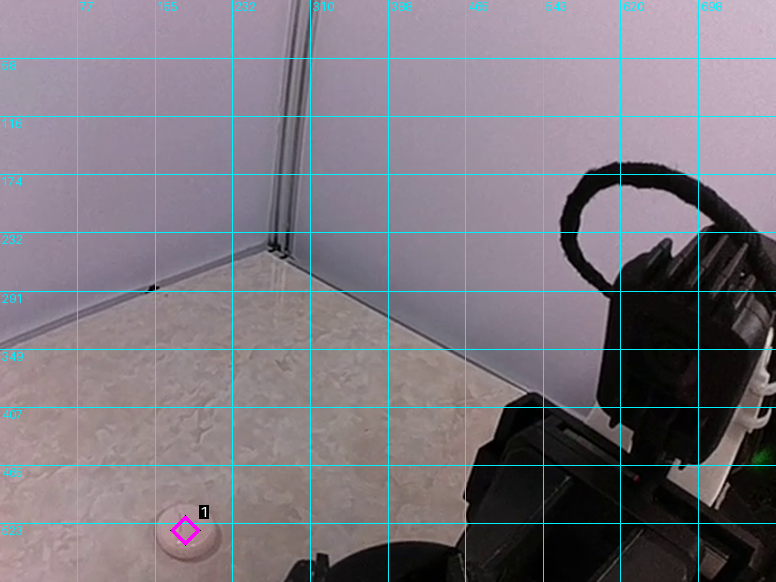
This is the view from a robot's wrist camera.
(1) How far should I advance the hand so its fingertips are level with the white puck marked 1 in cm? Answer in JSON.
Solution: {"value_cm": 20.5}
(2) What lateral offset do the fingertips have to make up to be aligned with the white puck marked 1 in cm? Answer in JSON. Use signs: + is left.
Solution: {"left_cm": 15.4}
